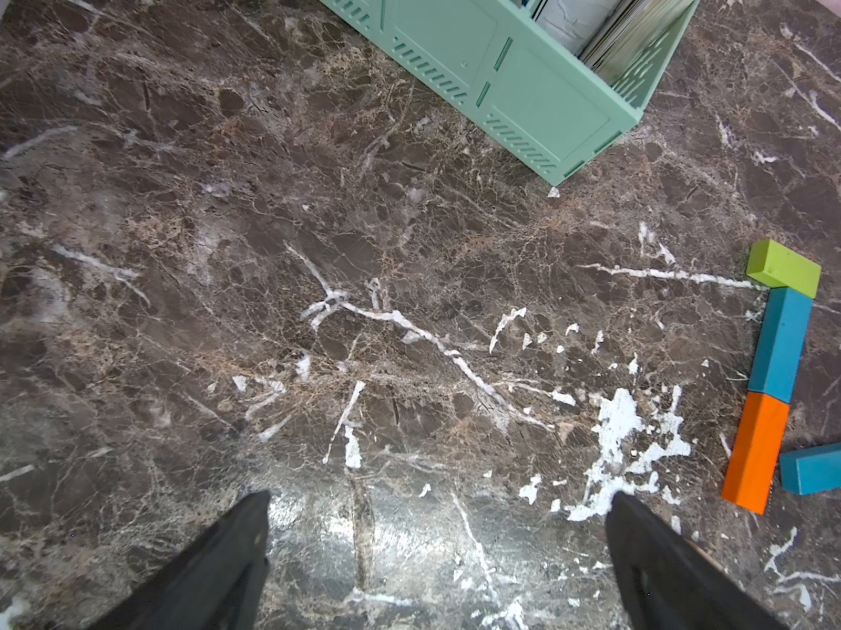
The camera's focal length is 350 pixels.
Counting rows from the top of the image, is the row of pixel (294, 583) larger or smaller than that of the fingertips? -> The row number is larger for pixel (294, 583).
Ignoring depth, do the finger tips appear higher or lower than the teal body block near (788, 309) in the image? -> The finger tips are lower in the image.
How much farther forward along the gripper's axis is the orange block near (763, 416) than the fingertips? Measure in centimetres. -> Roughly 16.3 centimetres.
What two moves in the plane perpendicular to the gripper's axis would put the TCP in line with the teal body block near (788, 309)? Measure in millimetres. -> It's 301 millimetres right and 45 millimetres down in the gripper's frame.
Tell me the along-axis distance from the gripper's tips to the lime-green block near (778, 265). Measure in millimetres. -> The lime-green block near (778, 265) is 226 millimetres ahead.
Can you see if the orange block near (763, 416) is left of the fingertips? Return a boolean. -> false
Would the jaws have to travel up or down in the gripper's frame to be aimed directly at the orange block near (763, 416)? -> For pointing at the orange block near (763, 416), the required vertical shift in the gripper's own frame is down.
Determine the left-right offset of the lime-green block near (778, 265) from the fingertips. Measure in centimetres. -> My estimate is 29.3 centimetres right.
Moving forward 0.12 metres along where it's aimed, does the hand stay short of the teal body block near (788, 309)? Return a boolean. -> true
